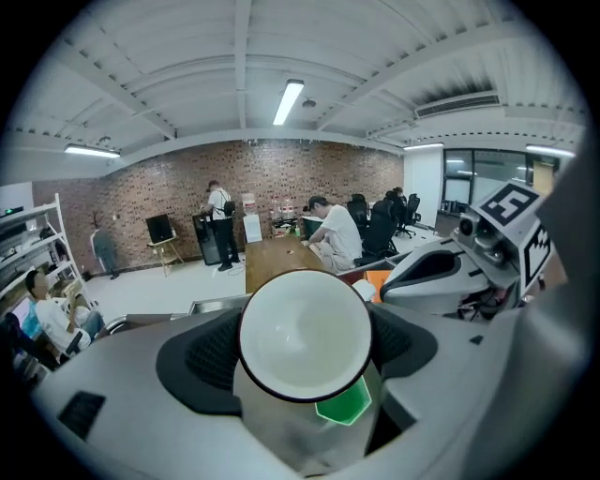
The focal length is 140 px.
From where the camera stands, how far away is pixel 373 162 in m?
3.676

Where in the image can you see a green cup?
(344, 410)

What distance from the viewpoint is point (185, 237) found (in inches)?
101.44

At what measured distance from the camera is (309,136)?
9.349ft

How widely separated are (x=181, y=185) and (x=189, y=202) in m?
0.413

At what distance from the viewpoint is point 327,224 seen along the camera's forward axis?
4.815ft

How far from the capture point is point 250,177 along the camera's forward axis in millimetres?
2754

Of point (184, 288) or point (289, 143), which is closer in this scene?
point (184, 288)

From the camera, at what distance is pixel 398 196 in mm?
2895

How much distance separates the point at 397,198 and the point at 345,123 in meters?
2.138

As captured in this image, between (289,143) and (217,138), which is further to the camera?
(289,143)

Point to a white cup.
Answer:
(305, 333)

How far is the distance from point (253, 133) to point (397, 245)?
13.068 feet

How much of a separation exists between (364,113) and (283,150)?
74.64 inches

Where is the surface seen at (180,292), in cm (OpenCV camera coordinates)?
(-197.8, 93.1, 179.4)

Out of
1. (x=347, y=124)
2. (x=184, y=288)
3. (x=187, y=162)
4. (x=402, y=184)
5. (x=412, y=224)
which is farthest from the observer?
(x=402, y=184)

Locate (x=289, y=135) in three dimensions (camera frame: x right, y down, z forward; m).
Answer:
(-0.282, -2.194, 2.705)

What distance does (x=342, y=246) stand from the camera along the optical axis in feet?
4.811

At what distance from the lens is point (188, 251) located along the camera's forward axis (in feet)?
8.790
